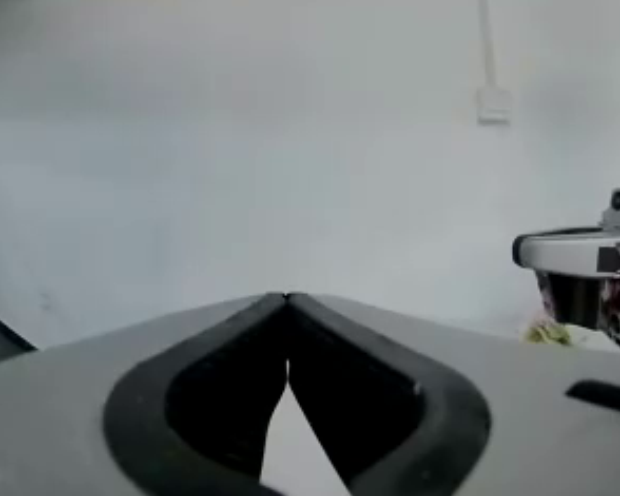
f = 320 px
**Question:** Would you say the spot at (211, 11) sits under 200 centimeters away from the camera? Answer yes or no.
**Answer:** yes

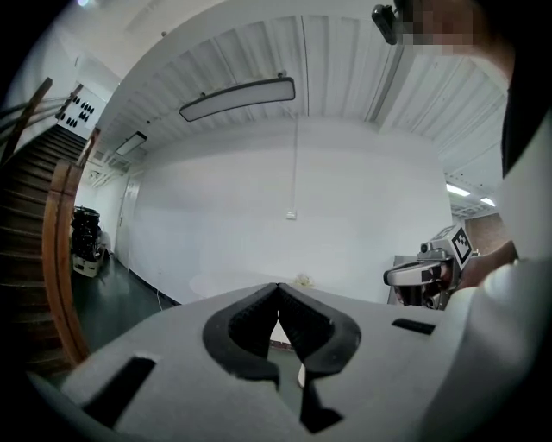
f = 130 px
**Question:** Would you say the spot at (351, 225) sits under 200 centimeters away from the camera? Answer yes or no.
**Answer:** yes

